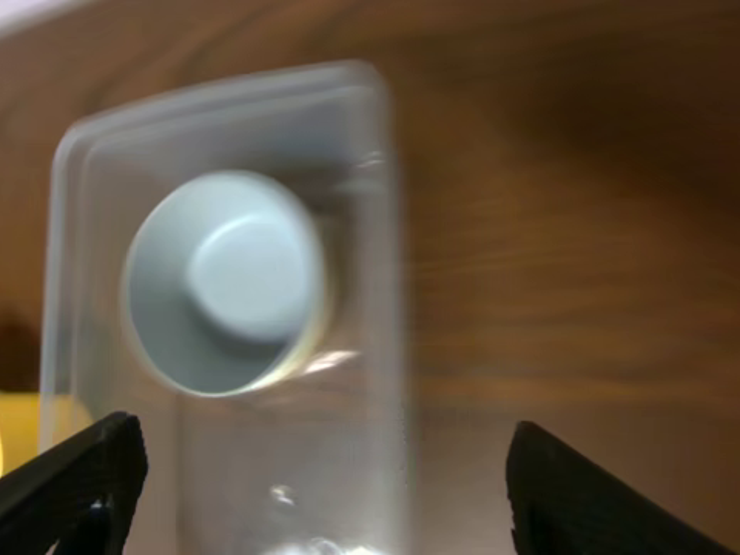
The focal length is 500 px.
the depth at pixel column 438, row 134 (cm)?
From where the picture was taken, pixel column 438, row 134 is about 30.5 cm away.

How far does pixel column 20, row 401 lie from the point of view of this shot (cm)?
Pixel column 20, row 401 appears at a camera distance of 31.4 cm.

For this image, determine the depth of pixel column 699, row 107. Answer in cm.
Measured from the camera, pixel column 699, row 107 is 27.1 cm away.

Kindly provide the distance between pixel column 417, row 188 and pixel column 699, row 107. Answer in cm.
The real-world distance between pixel column 417, row 188 and pixel column 699, row 107 is approximately 14.7 cm.

